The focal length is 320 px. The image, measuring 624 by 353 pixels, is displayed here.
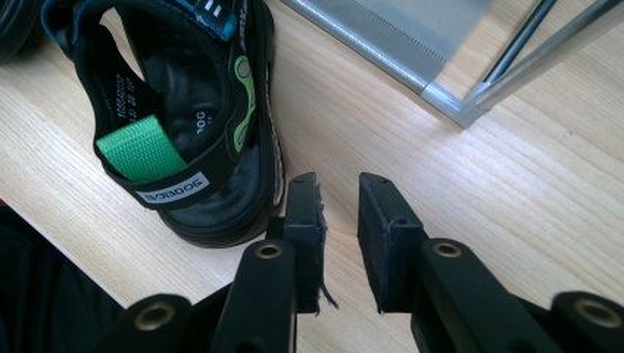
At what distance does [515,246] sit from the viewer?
18.7cm

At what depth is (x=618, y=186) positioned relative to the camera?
0.625 ft

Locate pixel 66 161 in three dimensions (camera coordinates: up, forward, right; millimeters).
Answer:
(10, 199, -153)

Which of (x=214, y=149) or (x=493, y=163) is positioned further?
(x=493, y=163)

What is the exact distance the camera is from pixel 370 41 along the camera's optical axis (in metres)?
0.204

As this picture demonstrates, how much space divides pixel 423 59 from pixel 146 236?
0.203m

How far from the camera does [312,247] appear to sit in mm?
81

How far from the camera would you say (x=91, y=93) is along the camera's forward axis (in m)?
0.133

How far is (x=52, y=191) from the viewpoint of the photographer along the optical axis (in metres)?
0.196

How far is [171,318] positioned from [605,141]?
252mm

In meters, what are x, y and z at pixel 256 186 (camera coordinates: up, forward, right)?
(-0.005, 0.165, -0.028)

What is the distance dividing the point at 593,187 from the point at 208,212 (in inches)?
8.82

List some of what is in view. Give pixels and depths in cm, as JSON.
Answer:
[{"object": "two-shelf metal rack", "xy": [442, 94], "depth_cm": 19.2}]

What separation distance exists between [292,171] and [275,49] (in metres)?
0.081

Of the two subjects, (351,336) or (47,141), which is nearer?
(351,336)

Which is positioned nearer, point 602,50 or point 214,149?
point 214,149

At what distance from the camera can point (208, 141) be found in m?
0.119

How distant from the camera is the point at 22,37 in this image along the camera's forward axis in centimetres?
19.2
